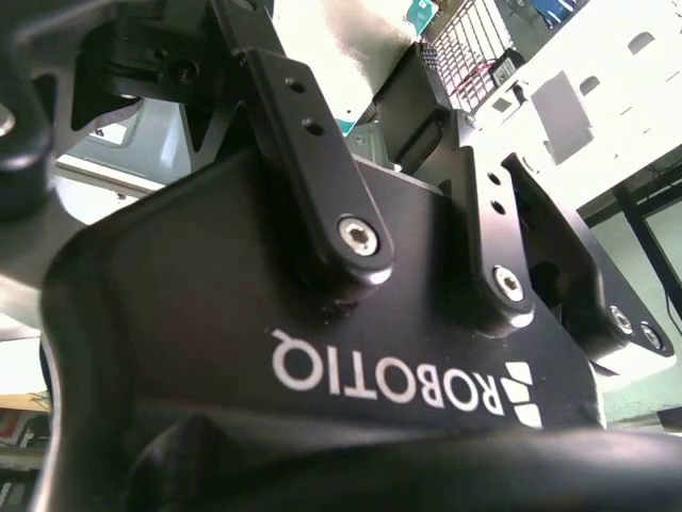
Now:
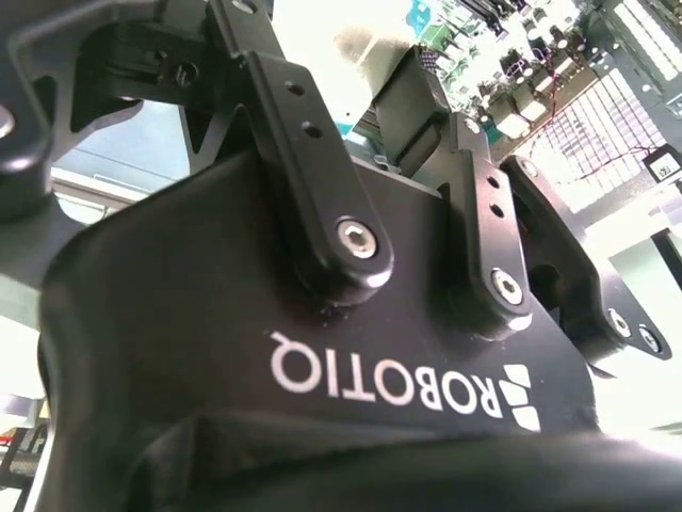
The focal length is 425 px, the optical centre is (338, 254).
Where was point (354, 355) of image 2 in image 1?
moved
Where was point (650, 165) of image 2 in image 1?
[492, 70]
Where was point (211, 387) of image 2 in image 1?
on the gripper
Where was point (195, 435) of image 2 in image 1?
on the gripper
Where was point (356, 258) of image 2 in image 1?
moved
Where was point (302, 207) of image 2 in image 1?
moved
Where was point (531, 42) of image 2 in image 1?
out of view
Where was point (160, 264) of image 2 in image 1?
on the gripper
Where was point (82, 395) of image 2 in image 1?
on the gripper
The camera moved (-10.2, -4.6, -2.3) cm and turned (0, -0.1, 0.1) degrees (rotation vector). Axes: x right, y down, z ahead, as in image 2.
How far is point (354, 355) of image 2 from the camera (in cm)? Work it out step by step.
Same point in image 1: it moved, so can't triangulate
Depth by eye ≈ 7.0 cm
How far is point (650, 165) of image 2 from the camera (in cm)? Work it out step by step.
Same point in image 1: (492, 70)
Lens distortion: small
With the camera's turn undone = (492, 70) rotated by (0, 0.1, -0.1) degrees = (493, 70)
Parallax in x = 493 − 650 = -157 px
Pixels from centre = 493 − 338 = 155 px
Depth = (focal length × move right − pixels from centre × move ahead) ÷ parallax = (425 × (-10.2) − 155 × (-2.3)) ÷ (-157) = (-4335 − (-356.5)) ÷ (-157) = -3978.5 ÷ (-157) = 25.3 cm
